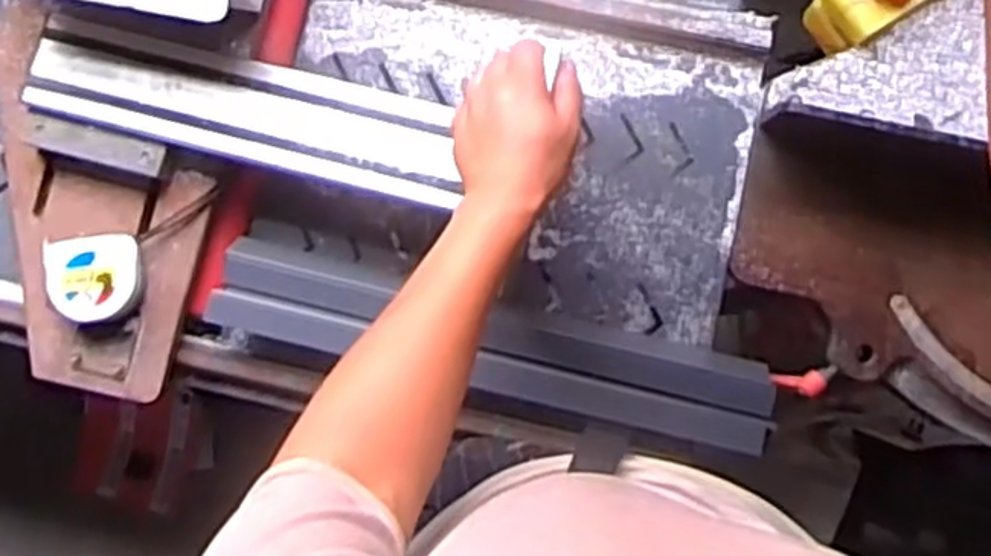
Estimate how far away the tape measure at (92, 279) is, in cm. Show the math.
Edges: (44, 279), (143, 279)
Physical size ≈ 7.9 cm
Size in pixels = 143 - 44 = 99 px
Focal length ≈ 980 px
Depth = focal length × physical size / size in pixels = 980 × 7.9 / 99 = 78.2 cm
